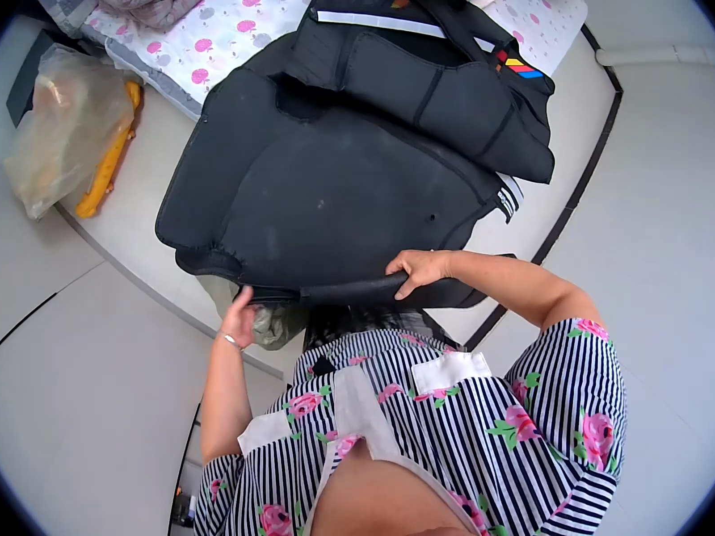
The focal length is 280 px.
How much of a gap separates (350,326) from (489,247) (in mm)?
1363

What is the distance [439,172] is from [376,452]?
0.669 metres

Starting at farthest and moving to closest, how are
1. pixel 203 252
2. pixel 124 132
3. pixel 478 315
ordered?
pixel 478 315 > pixel 124 132 > pixel 203 252

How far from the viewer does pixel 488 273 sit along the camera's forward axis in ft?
1.286

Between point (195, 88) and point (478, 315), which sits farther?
point (478, 315)

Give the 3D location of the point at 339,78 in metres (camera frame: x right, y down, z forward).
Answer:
(-0.041, -0.419, 0.502)

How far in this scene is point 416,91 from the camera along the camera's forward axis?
21.43 inches

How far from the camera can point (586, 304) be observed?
0.871 feet

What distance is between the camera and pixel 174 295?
4.454ft

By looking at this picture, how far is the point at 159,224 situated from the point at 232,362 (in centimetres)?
31.3

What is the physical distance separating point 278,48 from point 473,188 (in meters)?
0.683

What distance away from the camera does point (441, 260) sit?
444 millimetres

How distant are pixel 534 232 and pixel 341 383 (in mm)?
1773

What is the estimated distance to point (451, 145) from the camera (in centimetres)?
65.9

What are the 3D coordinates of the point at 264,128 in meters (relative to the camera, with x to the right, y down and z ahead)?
(-0.219, -0.323, 0.557)

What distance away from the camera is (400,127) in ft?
2.059

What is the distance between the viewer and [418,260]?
470 millimetres

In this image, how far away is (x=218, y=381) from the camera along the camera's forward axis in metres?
0.386

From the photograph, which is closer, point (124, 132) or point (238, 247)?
point (238, 247)

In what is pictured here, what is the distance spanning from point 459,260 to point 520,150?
19.52 inches

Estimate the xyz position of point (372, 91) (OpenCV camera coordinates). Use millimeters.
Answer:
(34, -417, 552)

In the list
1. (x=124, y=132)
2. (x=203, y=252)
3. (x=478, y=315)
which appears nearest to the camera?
(x=203, y=252)
